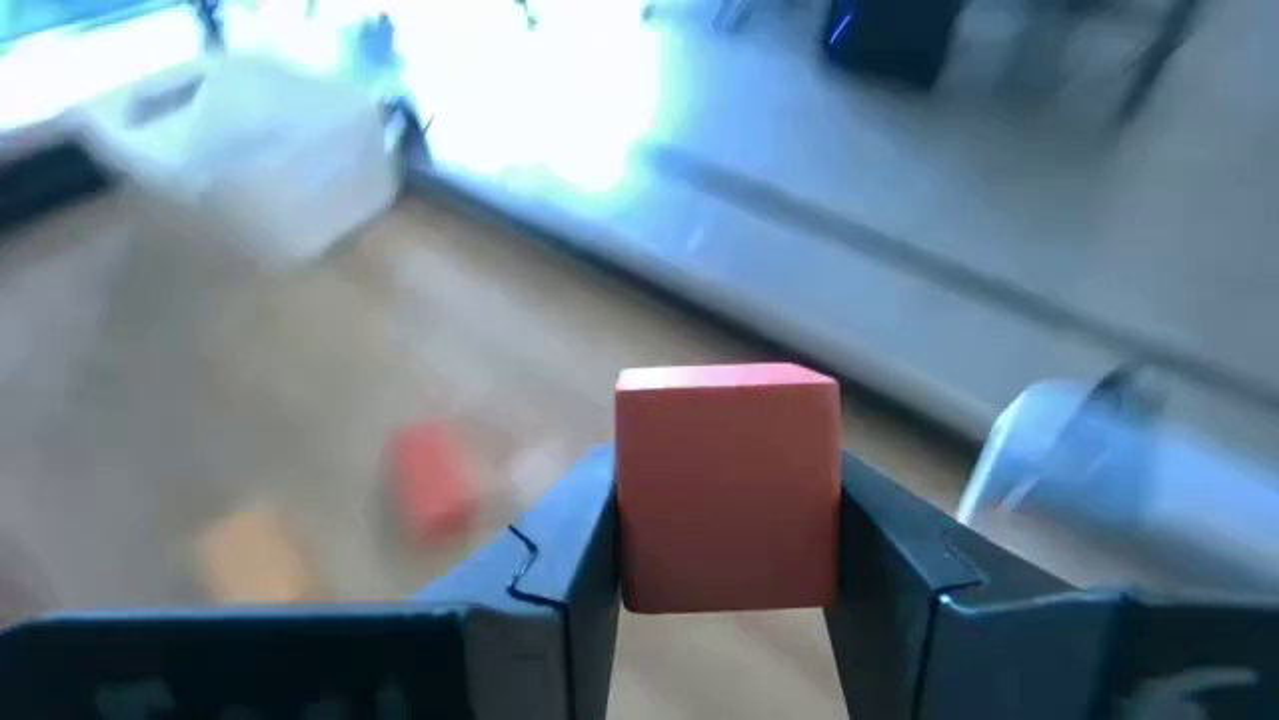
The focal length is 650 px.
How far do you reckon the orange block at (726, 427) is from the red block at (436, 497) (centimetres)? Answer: 26.5 cm
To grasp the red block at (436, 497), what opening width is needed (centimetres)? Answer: 4.0 cm
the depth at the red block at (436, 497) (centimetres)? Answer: 31.6 cm
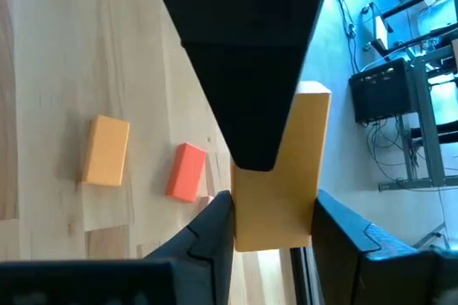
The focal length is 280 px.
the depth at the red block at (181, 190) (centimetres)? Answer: 29.4 cm
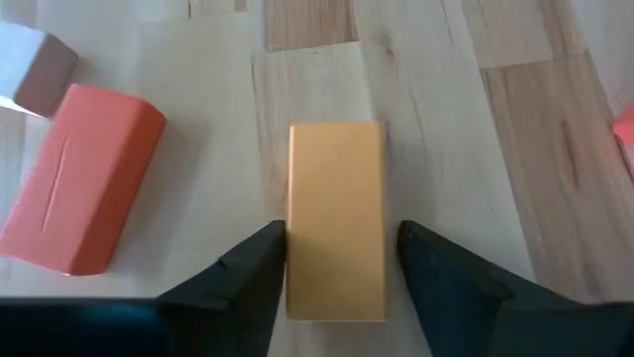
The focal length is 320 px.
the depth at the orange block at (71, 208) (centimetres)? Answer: 10.1 cm
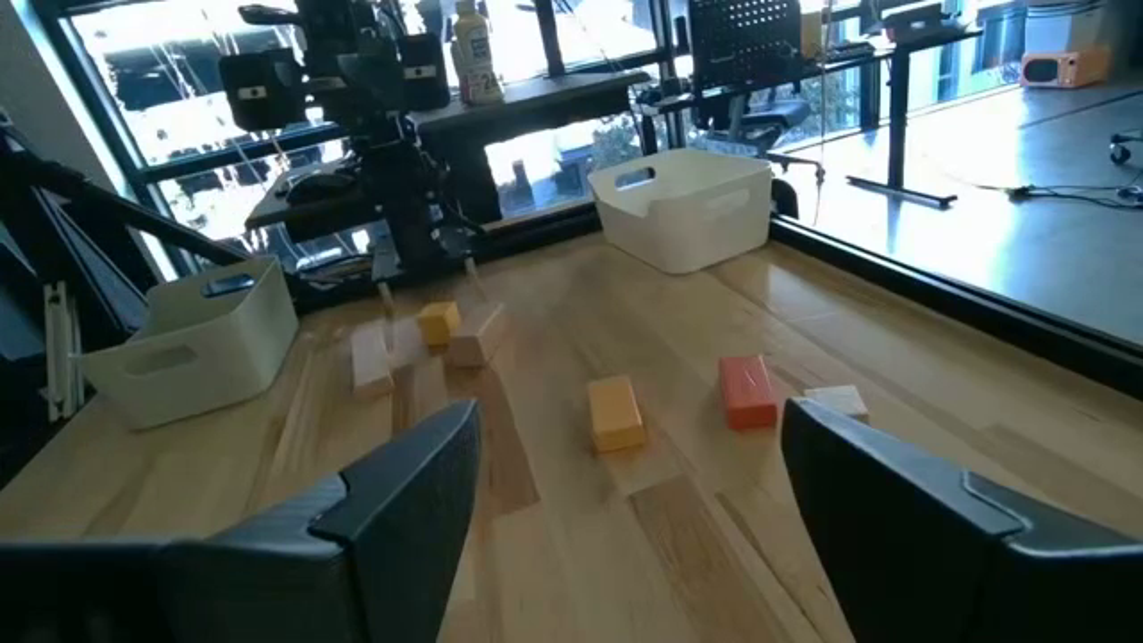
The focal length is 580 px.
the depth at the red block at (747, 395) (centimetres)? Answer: 35.8 cm
